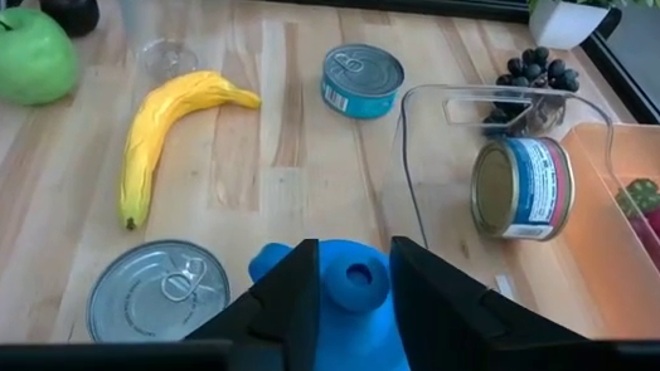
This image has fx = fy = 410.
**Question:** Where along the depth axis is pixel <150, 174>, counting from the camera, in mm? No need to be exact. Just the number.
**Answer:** 323

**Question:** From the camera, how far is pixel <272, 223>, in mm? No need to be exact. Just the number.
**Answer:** 335

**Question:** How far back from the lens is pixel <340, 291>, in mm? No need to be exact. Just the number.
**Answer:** 98

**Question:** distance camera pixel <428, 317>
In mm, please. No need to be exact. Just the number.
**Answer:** 78

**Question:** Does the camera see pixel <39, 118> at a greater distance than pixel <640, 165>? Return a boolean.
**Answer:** False

